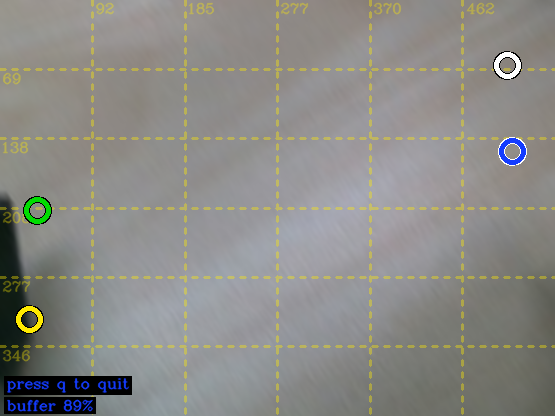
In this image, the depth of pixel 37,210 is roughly 10 cm.
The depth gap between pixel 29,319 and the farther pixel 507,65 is 3 cm.
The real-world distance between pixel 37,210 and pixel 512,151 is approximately 9 cm.
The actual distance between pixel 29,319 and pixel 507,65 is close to 11 cm.
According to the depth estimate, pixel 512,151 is 11 cm from the camera.
